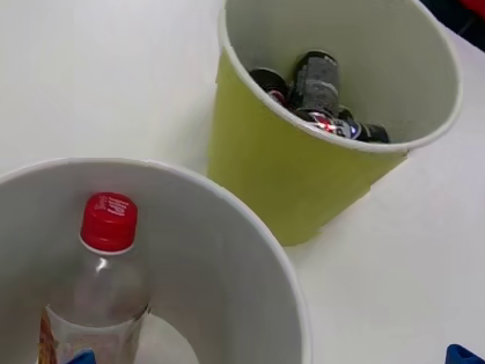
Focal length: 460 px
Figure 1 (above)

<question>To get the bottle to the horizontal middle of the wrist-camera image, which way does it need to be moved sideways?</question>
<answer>right</answer>
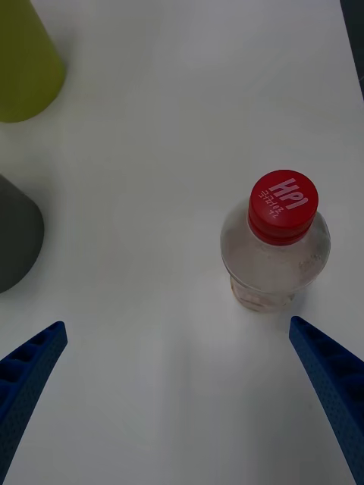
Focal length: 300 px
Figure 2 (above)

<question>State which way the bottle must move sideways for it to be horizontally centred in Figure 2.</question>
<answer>left</answer>
